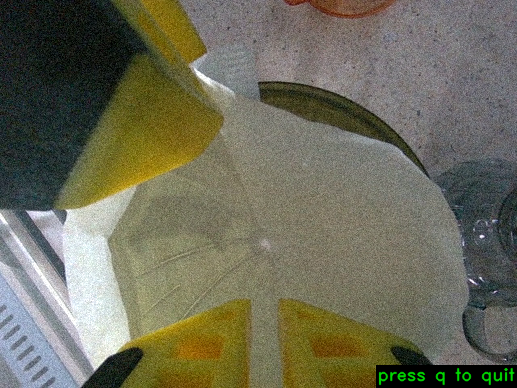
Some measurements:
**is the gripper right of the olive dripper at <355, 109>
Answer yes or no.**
No.

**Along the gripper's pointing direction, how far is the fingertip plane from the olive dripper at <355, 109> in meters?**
0.031 m.

